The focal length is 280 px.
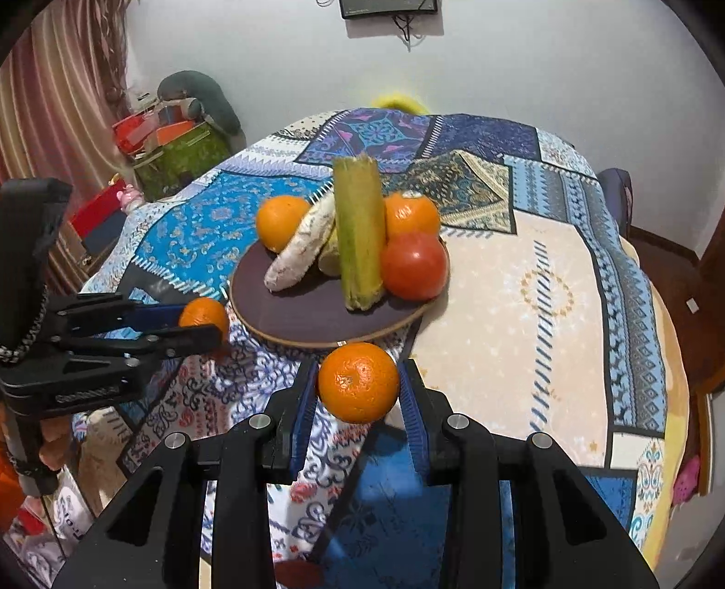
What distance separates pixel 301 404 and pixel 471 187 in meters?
0.36

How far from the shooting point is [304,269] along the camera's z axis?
22.7 cm

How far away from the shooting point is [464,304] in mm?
219

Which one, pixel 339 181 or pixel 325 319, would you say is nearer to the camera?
pixel 339 181

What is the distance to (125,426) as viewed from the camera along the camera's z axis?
6.37 inches

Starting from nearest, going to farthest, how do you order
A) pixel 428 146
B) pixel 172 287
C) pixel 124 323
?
pixel 124 323 → pixel 172 287 → pixel 428 146

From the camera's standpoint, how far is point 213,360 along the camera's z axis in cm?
20.9

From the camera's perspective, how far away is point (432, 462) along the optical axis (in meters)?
0.06

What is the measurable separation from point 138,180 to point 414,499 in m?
1.87

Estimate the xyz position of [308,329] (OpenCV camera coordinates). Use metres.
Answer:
(-0.040, 0.026, 0.209)

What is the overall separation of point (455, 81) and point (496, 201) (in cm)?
101.6

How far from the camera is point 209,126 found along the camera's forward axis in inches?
48.45

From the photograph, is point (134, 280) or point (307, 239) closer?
point (307, 239)

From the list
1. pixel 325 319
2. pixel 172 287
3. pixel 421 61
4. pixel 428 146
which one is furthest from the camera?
pixel 421 61

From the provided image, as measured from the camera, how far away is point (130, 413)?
17.2 cm

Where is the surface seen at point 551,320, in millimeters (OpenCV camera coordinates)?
(155, 21, 196)

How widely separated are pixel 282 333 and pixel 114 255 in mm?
377

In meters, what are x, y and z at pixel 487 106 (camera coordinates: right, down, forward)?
(0.552, -0.828, 0.964)

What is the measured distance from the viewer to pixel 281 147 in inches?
18.85

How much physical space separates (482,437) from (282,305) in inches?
7.82

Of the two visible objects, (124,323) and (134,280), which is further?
(134,280)

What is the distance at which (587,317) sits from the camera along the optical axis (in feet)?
0.63

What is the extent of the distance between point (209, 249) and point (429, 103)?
1192mm
